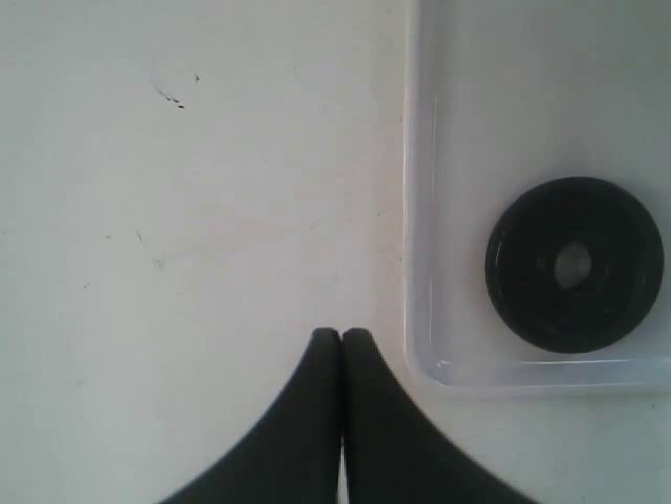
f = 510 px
Q1. right shift needed to reach the black plate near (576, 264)? (yes/no)
A1. Yes.

Q2. Determine if the end effector, advanced 100 mm along its pointing direction, would still be short of the black plate. (yes/no)
A2. Yes.

Q3. Sideways distance, fingertips to the white tray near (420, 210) in mm?
A3. That's 45 mm to the right.

Q4. Does the TCP fall short of the white tray after 90 mm along its heading? (yes/no)
A4. Yes.

